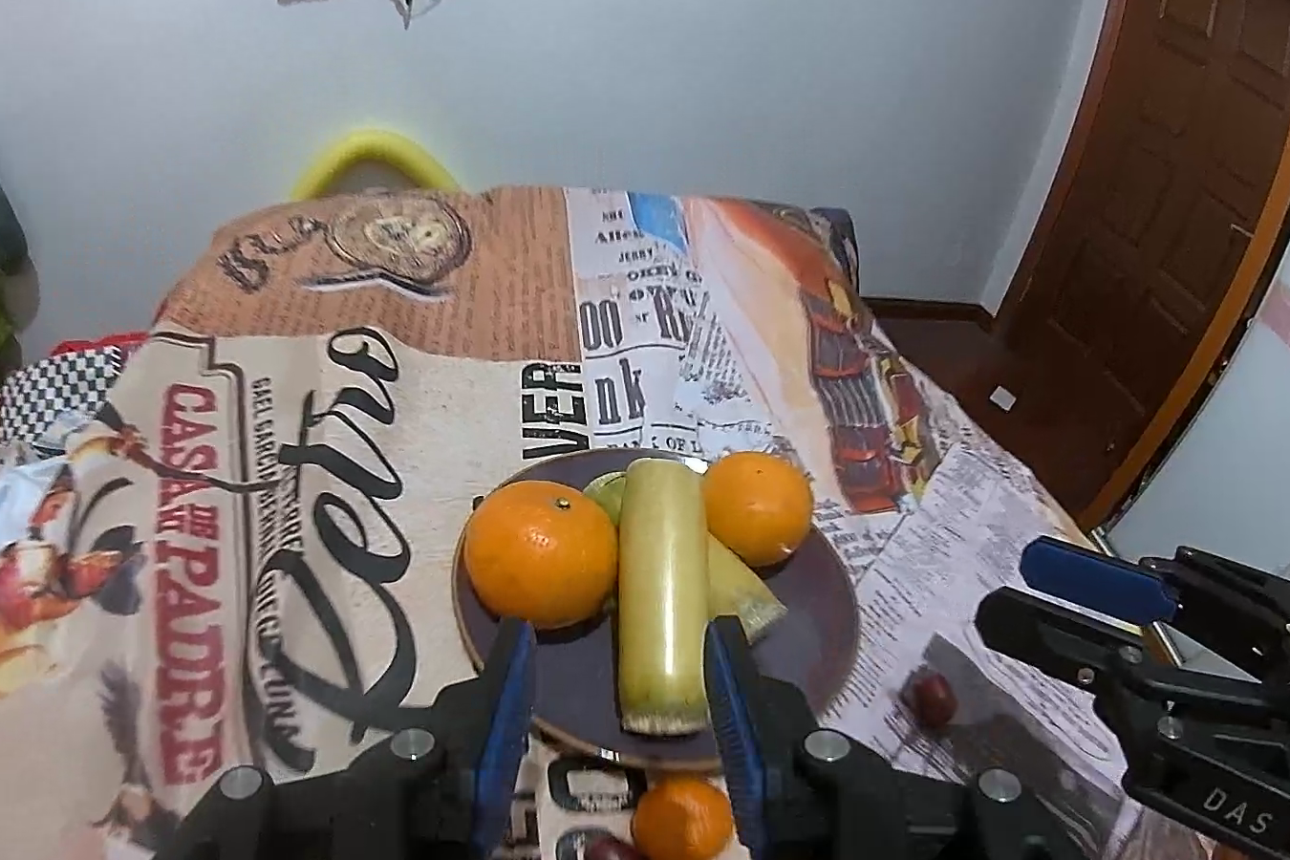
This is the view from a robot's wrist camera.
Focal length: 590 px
Query: How distant is the small orange @ (x=541, y=547) from the brown plate @ (x=812, y=646)? Roughly is fine.
Result: 14 centimeters
Query: What's the distance from my viewpoint to the brown plate @ (x=812, y=646)? Roughly is fine.
Result: 26 centimeters
Query: Compared to 10 centimeters, is the small orange @ (x=541, y=547) wider? (Y/N)
Result: N
